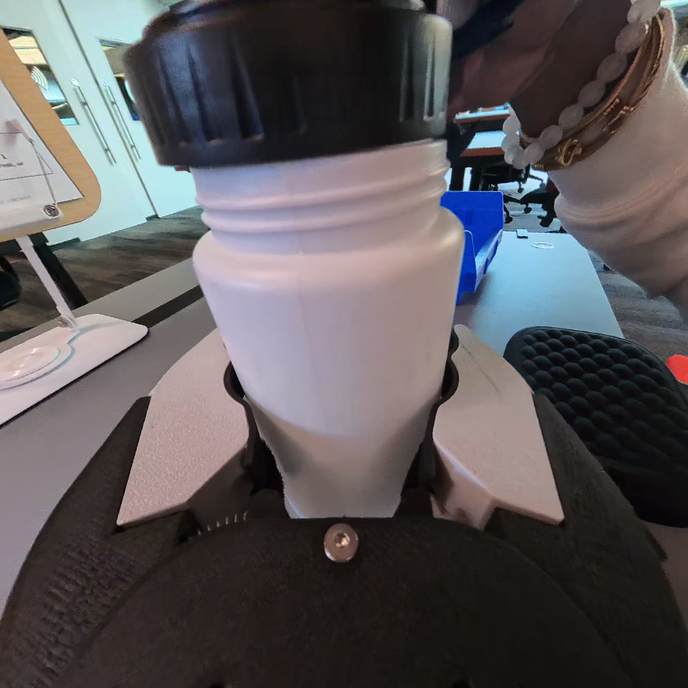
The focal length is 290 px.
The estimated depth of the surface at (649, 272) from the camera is 23 cm.
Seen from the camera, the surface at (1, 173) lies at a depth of 29 cm.
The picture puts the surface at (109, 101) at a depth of 366 cm.
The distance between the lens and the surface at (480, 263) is 36 cm.
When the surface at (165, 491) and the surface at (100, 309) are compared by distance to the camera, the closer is the surface at (165, 491).
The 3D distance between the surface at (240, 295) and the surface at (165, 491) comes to 4 cm.
